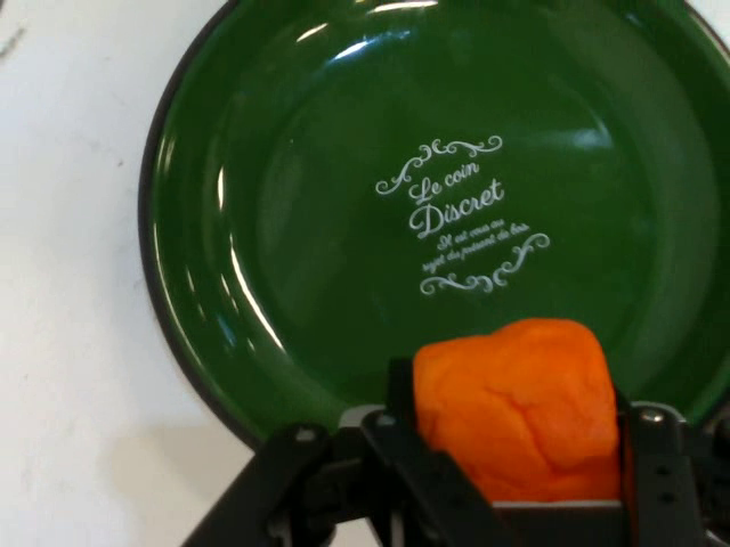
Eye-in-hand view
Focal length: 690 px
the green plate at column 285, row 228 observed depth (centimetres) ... 26.6
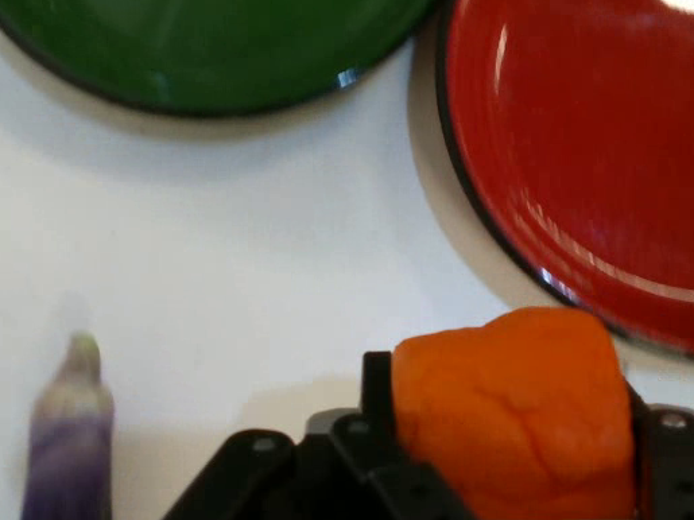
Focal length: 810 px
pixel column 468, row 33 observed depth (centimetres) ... 33.7
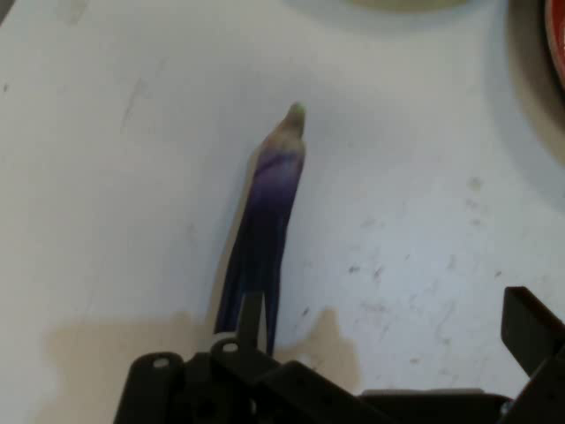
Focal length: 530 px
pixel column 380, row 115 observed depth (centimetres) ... 36.8
